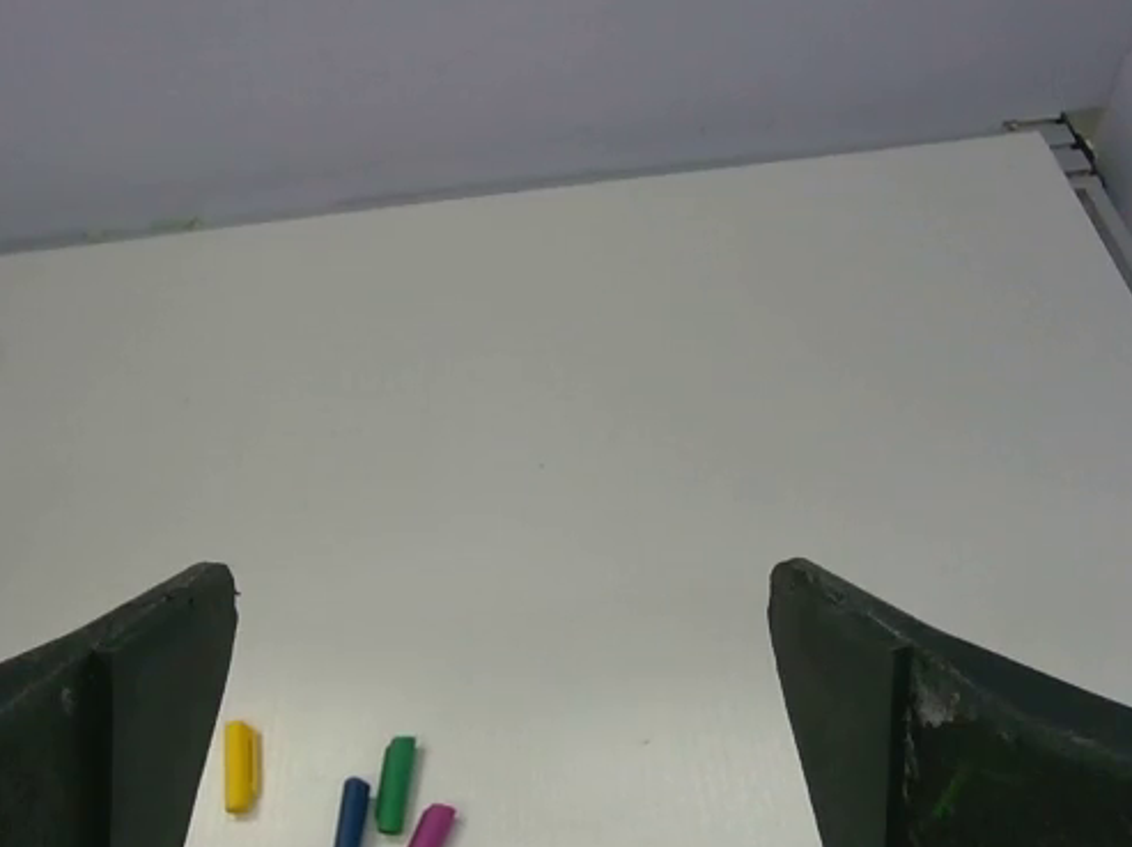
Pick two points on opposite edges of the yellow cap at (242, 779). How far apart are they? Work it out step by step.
True span ≈ 3.9 cm
Endpoints: (242, 724), (242, 811)
Span in the image = 811 − 724 = 87 px
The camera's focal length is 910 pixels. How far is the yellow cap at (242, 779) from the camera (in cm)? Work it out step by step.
Distance from the camera = focal length × true span / span in the image = 910 × 3.9 / 87 = 40.8 cm
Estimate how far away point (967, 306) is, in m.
0.516
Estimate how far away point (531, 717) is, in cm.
41.3
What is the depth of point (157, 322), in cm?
61.7
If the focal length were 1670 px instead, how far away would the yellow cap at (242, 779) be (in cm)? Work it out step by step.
Distance from the camera = focal length × true span / span in the image = 1670 × 3.9 / 87 = 74.9 cm
